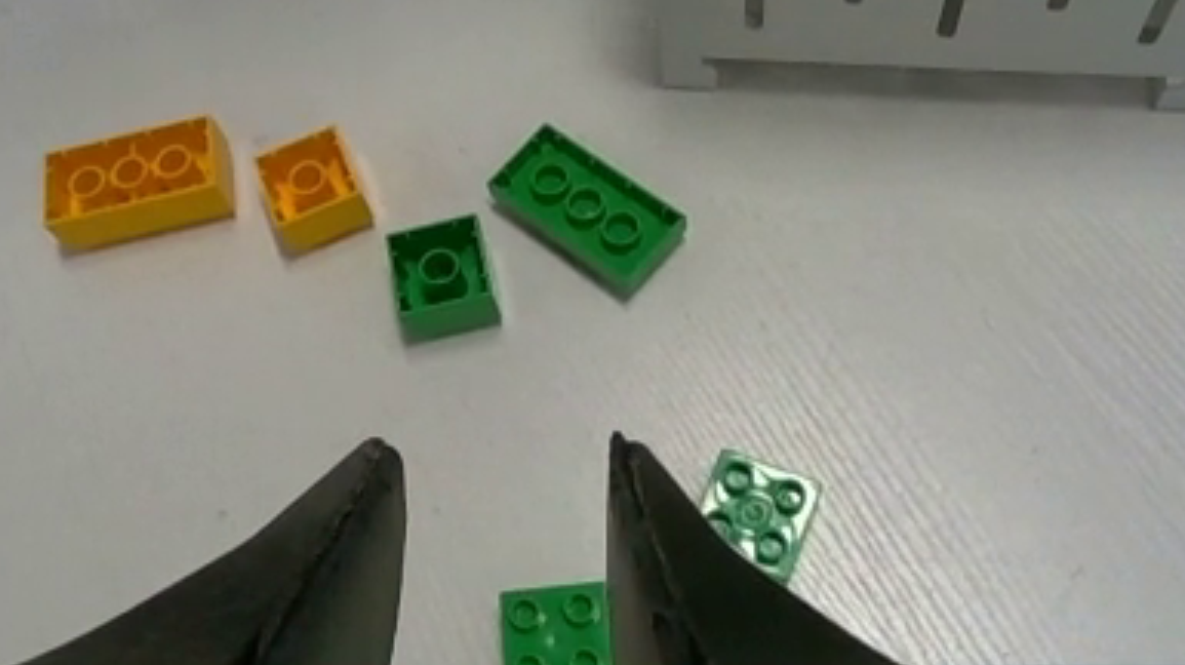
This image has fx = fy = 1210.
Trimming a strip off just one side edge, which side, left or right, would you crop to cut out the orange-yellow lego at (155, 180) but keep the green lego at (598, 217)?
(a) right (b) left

b

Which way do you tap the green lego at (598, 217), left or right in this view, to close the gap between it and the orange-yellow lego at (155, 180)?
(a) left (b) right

a

